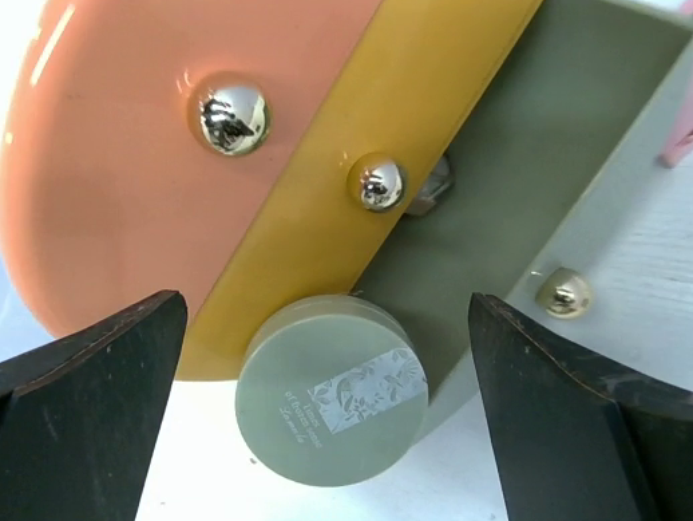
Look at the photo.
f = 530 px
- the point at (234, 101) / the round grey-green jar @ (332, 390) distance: 11 cm.
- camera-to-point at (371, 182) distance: 20 cm.
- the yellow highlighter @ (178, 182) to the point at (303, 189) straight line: Not in view.
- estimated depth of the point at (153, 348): 13 cm.
